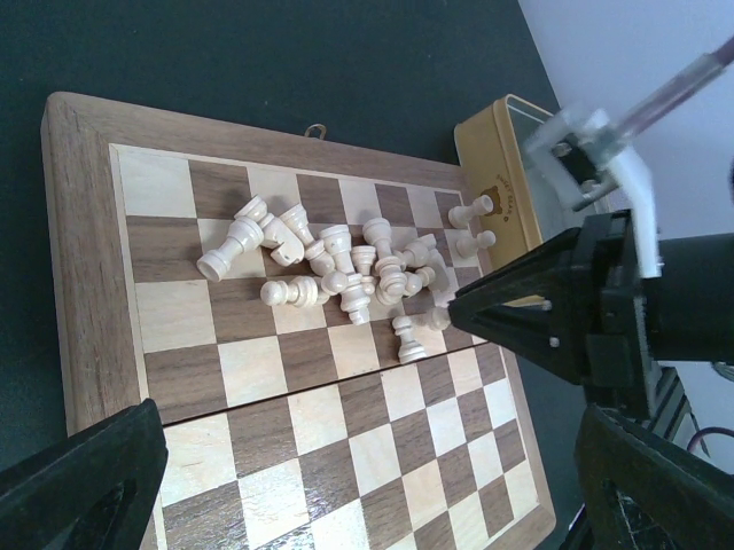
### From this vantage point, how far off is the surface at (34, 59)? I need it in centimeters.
I'd say 20.4 centimeters.

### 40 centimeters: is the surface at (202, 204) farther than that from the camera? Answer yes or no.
no

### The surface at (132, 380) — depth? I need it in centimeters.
It's roughly 17.4 centimeters from the lens.

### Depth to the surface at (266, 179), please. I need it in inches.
That's 9.5 inches.

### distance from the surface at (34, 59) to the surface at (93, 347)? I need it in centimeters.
Around 14.0 centimeters, point to point.

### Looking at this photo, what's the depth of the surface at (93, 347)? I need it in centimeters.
Approximately 16.8 centimeters.

